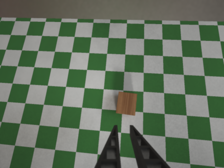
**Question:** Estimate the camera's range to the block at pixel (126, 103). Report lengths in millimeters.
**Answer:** 198 millimeters

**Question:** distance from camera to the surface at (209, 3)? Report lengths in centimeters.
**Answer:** 129.4 centimeters

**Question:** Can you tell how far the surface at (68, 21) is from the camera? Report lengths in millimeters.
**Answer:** 294 millimeters

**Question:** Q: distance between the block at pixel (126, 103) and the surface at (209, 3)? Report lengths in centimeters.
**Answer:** 176.0 centimeters

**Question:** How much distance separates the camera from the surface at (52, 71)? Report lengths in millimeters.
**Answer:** 264 millimeters

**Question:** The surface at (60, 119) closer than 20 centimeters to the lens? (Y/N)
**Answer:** N

